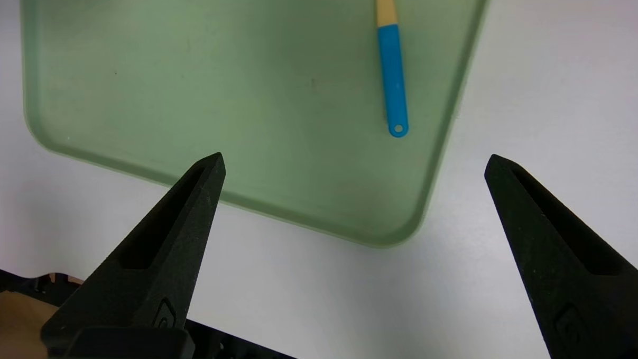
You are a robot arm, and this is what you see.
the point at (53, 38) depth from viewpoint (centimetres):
31.9
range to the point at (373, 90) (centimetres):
26.1
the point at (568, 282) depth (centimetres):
7.5
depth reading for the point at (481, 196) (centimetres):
26.1
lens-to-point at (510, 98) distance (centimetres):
24.2
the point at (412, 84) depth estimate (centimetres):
25.4
